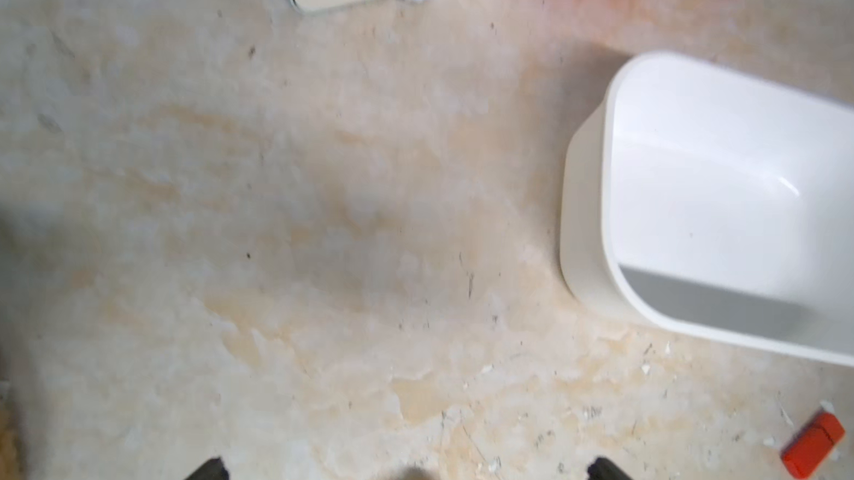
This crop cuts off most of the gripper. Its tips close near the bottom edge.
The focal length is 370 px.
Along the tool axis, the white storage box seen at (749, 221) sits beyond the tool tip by 214 mm.
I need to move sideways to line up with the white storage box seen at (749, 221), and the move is 262 mm to the right.
